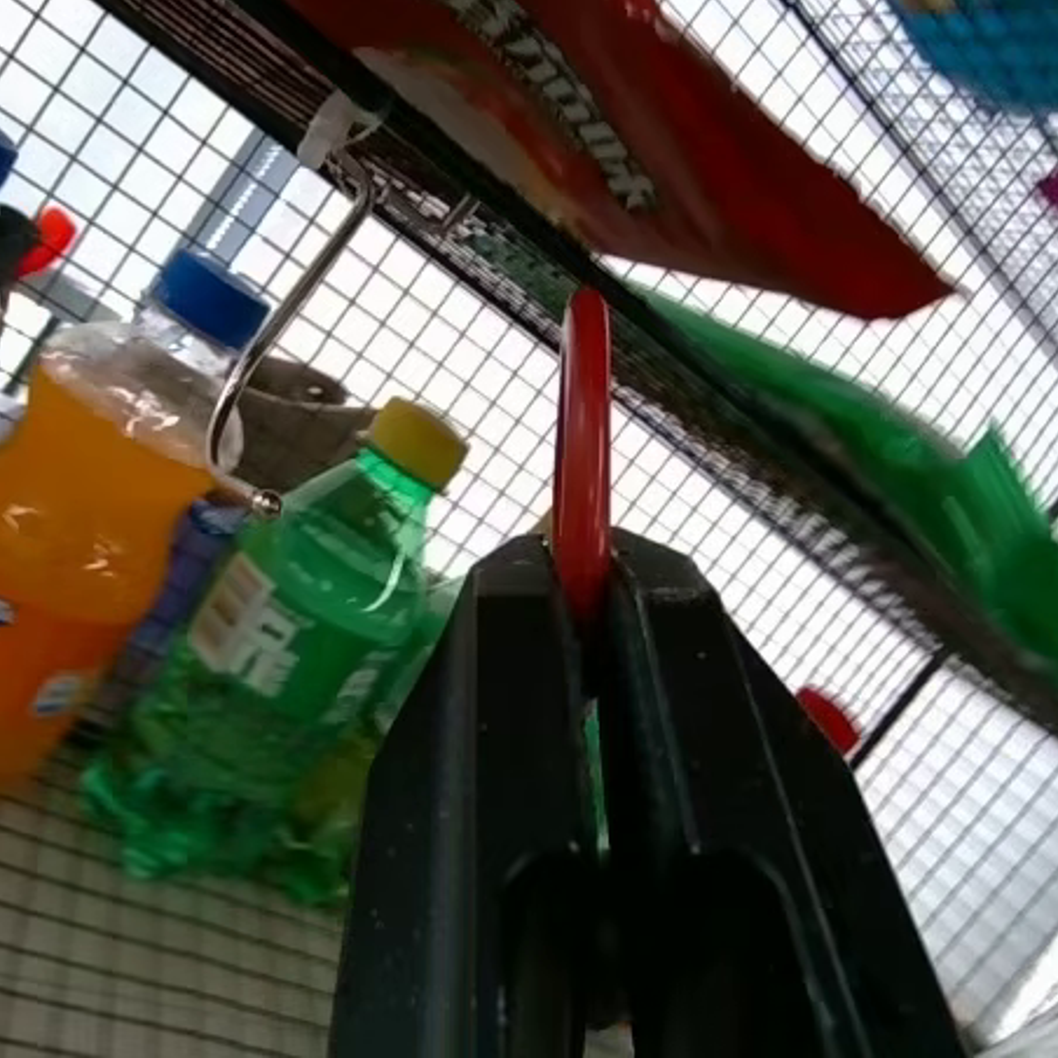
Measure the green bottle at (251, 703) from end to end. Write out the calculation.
Physical span ≈ 17.7 cm
Endpoints: (140, 876), (438, 416)
Apparent span = sqrt((438 - 140)^2 + (876 - 416)^2) = 548 px
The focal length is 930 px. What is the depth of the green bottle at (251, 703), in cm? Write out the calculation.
Distance from the camera = focal length * physical span / apparent span = 930 * 17.7 / 548 = 30.0 cm
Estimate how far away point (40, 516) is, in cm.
25.0
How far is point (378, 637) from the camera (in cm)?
28.9
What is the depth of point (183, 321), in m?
0.252
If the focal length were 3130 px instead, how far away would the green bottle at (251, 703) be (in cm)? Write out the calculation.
Distance from the camera = focal length * physical span / apparent span = 3130 * 17.7 / 548 = 101.1 cm
